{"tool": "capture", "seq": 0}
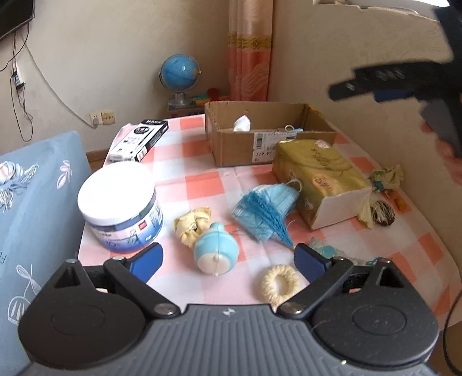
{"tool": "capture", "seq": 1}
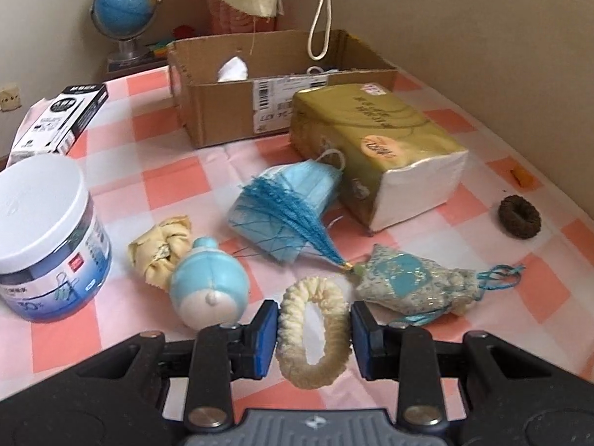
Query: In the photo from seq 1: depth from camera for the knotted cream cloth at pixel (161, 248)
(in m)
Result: about 0.223 m
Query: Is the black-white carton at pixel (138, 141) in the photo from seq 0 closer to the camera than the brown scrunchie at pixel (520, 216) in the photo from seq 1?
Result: no
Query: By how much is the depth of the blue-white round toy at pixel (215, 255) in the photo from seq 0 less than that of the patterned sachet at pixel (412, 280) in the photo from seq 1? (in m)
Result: 0.031 m
